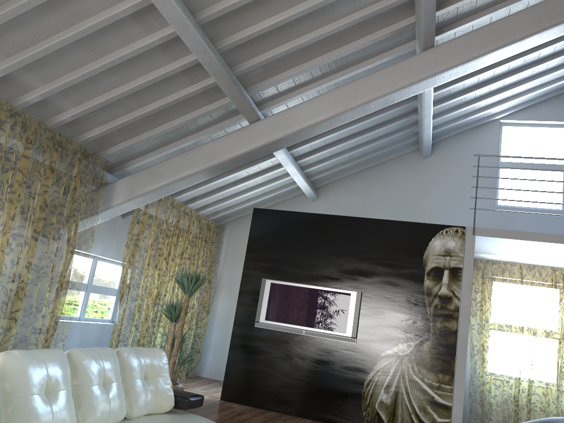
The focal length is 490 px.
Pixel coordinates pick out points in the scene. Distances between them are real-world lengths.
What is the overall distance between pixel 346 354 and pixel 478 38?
3.90 m

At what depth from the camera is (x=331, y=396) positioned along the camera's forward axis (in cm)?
599

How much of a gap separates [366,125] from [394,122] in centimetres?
41

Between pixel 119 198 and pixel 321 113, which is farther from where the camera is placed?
pixel 119 198

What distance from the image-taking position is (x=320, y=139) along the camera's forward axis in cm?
678

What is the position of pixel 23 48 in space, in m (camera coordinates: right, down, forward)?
(-2.07, -1.30, 3.90)

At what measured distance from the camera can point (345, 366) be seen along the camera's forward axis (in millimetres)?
6046

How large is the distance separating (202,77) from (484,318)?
32.6 ft

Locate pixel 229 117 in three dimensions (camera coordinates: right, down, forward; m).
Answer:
(-0.62, -1.10, 5.71)

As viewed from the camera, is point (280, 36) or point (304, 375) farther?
point (304, 375)

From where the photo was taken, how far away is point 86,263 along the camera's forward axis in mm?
9580

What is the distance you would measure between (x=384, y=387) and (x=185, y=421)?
334 centimetres

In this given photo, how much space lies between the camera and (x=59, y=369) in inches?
96.0

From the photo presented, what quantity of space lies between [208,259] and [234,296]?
283 inches

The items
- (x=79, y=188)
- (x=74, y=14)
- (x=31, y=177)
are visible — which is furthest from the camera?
(x=79, y=188)

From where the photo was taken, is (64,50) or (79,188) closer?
(64,50)

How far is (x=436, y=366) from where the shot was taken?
18.9 feet

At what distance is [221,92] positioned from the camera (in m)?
5.22

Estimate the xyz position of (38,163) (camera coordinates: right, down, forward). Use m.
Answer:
(-4.61, -0.91, 9.27)

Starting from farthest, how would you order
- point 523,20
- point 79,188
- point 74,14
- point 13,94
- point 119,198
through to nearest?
point 79,188 → point 119,198 → point 523,20 → point 13,94 → point 74,14

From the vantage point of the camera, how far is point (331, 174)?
8.29 metres

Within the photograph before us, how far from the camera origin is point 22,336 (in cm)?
888

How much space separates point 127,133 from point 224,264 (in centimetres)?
375
